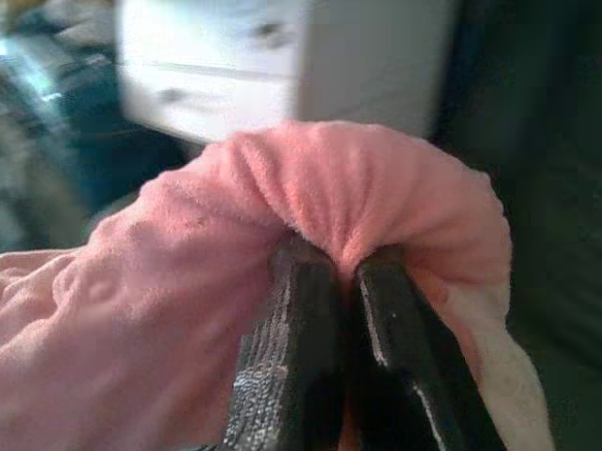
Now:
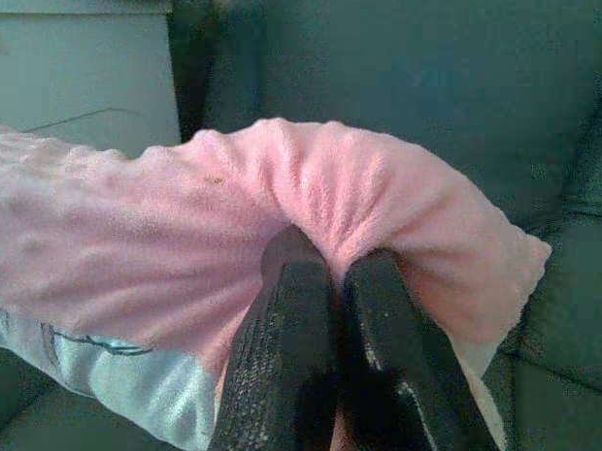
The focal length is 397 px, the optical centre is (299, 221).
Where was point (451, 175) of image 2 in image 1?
moved
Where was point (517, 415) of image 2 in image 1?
out of view
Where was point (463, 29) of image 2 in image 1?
out of view
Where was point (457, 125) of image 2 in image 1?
out of view
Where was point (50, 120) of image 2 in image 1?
[356, 104]
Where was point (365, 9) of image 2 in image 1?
out of view
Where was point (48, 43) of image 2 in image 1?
[380, 21]
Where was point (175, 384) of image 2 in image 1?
out of view
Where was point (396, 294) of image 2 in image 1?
on the gripper
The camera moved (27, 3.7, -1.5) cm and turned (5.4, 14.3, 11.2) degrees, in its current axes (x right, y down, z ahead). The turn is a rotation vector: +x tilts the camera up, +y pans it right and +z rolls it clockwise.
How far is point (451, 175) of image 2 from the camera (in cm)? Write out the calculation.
In image 1: it moved, so can't triangulate
Estimated depth ≈ 10.6 cm
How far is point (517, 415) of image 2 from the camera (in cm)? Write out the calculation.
In image 1: out of view, so can't triangulate
Estimated depth ≈ 52.1 cm
